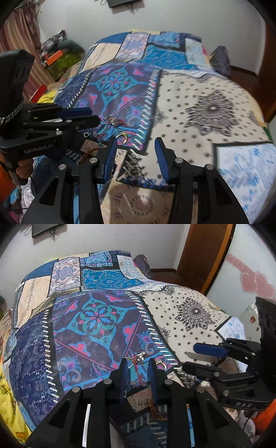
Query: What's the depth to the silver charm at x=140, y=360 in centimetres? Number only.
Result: 17.2
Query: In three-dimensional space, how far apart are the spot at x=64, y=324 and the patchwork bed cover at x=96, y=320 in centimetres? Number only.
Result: 6.5
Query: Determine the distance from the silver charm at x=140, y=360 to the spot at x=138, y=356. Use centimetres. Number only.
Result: 0.7
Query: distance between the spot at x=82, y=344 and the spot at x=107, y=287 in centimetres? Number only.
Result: 30.1
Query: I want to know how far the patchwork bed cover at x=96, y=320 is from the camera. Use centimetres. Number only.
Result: 17.9
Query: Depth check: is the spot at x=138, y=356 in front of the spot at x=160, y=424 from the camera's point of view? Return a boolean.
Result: False
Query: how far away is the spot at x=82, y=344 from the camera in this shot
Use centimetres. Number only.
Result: 15.8
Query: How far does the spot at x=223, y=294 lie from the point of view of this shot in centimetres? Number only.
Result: 75.4
